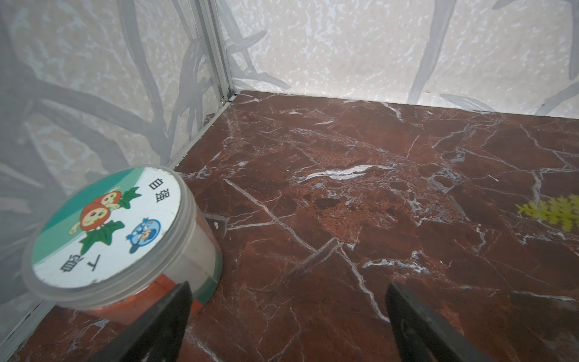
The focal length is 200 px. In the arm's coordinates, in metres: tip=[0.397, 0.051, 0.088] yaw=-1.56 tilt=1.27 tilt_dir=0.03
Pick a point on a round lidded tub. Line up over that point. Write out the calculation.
Round lidded tub: pixel (106, 226)
Going straight down, the gripper lands at: (292, 333)
Gap right in the picture ≈ -0.103 m
Gap up in the picture ≈ 0.031 m
Picture right, in the arm's axes = (cos(yaw), sin(yaw)) = (cos(-1.56), sin(-1.56)) = (0.011, -1.000)
Picture up, in the arm's axes = (-sin(yaw), cos(yaw)) = (1.000, 0.011)
Move = gap right · picture right + gap up · picture up = -0.103 · (0.011, -1.000) + 0.031 · (1.000, 0.011) = (0.030, 0.103) m
Target = tip + move = (0.397, 0.051) + (0.030, 0.103) = (0.427, 0.154) m
Length of the move = √(0.030² + 0.103²) = 0.107 m
Lined up already (within 0.02 m)? 0.107 ≥ 0.02, so no
